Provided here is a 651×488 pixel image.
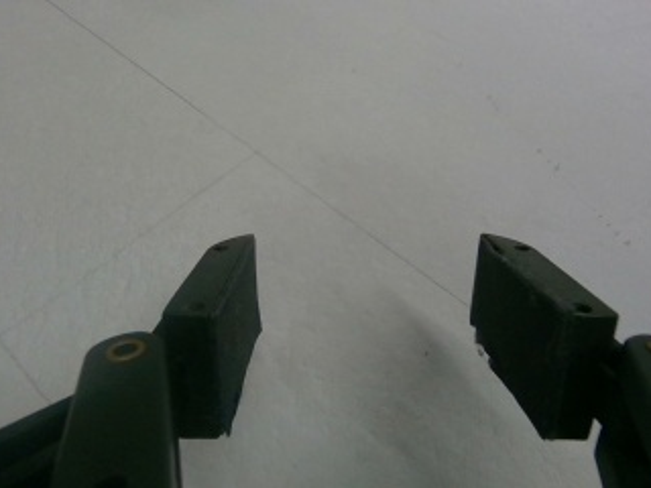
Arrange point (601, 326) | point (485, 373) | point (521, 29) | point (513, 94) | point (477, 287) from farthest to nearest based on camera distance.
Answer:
point (521, 29) → point (513, 94) → point (485, 373) → point (477, 287) → point (601, 326)

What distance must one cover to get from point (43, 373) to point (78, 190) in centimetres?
6.0

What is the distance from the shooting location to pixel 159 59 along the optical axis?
18.1 cm

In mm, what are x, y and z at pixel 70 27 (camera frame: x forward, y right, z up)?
(190, -110, 94)

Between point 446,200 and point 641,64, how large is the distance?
5.32 inches

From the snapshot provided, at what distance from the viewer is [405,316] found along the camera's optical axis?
0.125 m

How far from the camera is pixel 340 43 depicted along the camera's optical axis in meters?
0.195

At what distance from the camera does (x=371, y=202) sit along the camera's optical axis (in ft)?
0.483

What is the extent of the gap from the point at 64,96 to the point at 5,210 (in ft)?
0.177

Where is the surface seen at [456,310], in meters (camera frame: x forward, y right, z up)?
(0.127, 0.038, -0.019)

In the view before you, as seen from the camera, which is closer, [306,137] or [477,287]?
[477,287]

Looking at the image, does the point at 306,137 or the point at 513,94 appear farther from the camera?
the point at 513,94

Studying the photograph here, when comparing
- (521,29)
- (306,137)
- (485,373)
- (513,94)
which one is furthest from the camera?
(521,29)

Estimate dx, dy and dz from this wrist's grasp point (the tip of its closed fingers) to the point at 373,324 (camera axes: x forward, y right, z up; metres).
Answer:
(0.011, 0.004, -0.016)

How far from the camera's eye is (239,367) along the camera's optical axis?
3.25 inches

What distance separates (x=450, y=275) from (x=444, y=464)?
0.053m

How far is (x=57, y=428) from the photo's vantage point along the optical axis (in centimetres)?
6.1

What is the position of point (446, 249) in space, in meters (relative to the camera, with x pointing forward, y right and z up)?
(0.139, 0.038, -0.002)

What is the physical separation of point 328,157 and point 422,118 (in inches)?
1.69

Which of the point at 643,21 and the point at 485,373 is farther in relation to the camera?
the point at 643,21

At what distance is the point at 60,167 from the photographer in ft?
0.484

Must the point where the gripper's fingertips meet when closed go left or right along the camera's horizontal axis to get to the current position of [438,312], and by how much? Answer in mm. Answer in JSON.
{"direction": "right", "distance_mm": 23}

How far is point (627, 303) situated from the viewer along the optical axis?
13.2 cm

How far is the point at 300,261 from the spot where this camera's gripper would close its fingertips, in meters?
0.027

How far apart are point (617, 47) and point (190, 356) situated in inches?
9.39

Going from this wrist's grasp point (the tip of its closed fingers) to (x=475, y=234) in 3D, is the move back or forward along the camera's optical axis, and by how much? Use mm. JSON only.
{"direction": "forward", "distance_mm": 30}

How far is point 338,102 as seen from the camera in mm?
173
